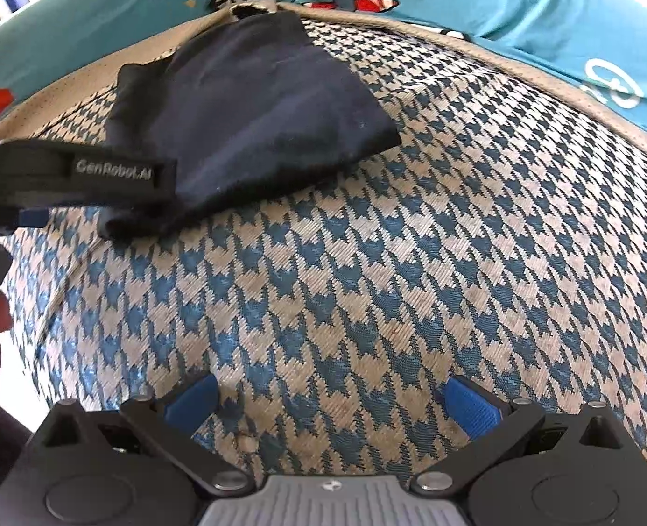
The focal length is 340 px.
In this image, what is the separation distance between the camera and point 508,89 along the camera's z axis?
0.291 m

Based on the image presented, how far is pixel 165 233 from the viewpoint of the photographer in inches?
7.51

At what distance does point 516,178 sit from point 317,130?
0.143 m

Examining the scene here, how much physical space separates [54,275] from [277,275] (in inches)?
6.03

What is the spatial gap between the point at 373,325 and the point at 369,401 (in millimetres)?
37

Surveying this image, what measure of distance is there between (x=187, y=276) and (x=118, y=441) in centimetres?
11.3

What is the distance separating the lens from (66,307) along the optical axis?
16.7cm

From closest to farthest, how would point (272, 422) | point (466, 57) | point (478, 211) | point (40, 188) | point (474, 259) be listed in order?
1. point (40, 188)
2. point (272, 422)
3. point (474, 259)
4. point (478, 211)
5. point (466, 57)

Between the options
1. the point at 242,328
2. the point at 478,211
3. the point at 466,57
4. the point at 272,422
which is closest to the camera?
the point at 272,422

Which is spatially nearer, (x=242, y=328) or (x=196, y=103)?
(x=242, y=328)

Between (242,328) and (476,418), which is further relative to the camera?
(242,328)

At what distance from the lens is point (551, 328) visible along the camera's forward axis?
0.156 meters

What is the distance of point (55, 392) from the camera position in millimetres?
147

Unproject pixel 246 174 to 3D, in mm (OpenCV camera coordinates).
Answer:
(-44, -51, 193)

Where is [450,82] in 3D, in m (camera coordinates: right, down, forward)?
(0.116, -0.171, 0.279)

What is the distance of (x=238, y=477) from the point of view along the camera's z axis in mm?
55

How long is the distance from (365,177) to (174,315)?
0.140 metres

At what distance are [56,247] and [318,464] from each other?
21.6 cm

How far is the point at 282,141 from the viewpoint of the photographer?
201mm

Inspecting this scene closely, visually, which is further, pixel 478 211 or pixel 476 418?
pixel 478 211

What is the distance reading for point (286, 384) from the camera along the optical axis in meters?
0.145

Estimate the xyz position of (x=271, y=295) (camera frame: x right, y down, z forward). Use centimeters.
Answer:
(-2.6, 1.6, 17.0)

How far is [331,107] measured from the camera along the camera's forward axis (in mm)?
209
